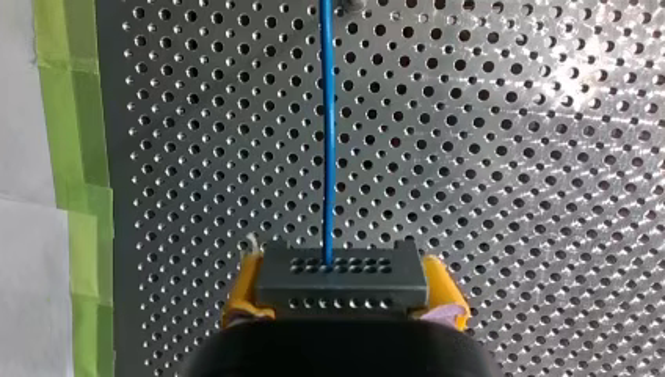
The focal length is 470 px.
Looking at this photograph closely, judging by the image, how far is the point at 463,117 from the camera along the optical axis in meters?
0.35

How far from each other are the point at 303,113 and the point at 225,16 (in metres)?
0.09

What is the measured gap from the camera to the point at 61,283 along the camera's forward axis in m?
0.43

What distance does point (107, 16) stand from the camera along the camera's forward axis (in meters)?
0.36

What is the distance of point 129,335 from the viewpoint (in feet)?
1.45

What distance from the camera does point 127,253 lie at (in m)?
0.42

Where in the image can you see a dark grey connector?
(341, 277)

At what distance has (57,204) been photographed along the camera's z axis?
408mm

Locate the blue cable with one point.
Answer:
(327,134)

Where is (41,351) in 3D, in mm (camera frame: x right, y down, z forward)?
(-287, 146, 463)

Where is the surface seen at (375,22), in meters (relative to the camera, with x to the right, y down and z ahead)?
(0.030, -0.129, 0.340)

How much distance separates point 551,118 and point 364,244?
172 mm

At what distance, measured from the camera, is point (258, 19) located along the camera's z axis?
34.7 cm

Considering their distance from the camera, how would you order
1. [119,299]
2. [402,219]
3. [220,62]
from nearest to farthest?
[220,62], [402,219], [119,299]

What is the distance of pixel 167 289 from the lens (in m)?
0.43

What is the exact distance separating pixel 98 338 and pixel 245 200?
0.669 ft

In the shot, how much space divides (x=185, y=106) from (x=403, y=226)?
199 mm

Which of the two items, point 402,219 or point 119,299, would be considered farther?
point 119,299

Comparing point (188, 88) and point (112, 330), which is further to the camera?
point (112, 330)
